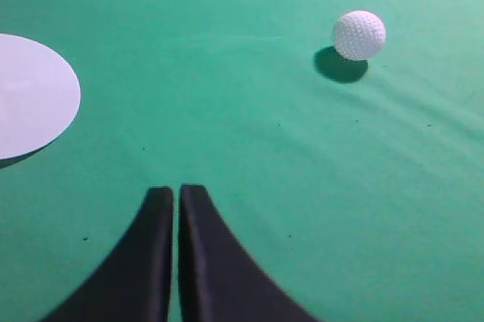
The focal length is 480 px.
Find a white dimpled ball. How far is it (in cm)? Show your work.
Location: (360, 31)
Opposite edges: (359, 11), (359, 60)
Size in the image = 60 - 11 = 49 px
Actual size: about 3.9 cm
Depth = focal length * actual size / size in the image = 480 * 3.9 / 49 = 38.2 cm
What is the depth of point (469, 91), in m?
0.386
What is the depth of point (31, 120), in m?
0.327
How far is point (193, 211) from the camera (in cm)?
10.1
